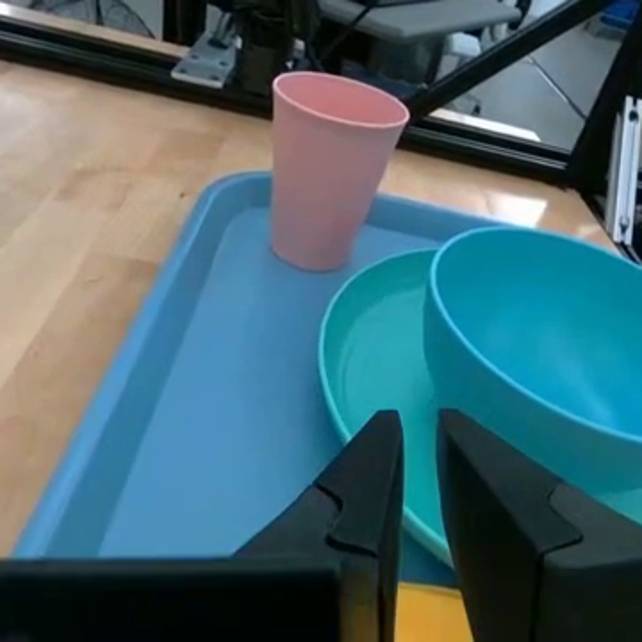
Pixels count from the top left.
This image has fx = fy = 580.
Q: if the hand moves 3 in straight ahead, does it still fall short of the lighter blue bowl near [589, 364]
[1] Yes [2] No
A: [1] Yes
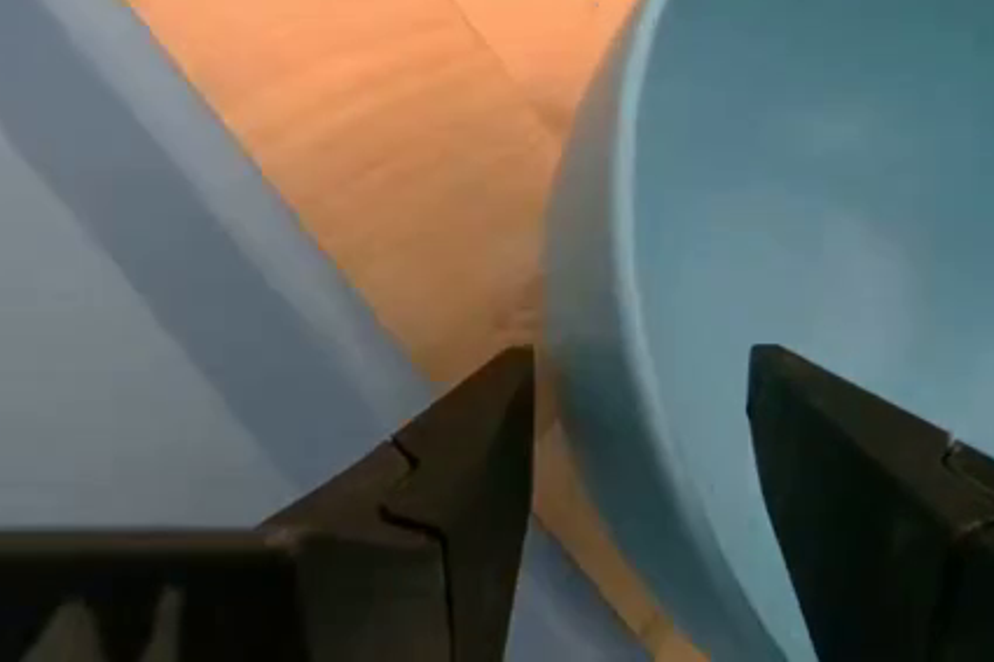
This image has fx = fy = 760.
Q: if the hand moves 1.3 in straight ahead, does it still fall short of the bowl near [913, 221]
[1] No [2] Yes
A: [2] Yes
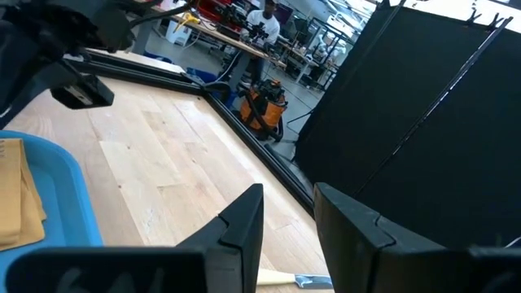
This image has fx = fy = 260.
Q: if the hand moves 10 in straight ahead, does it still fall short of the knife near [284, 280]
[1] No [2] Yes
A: [1] No
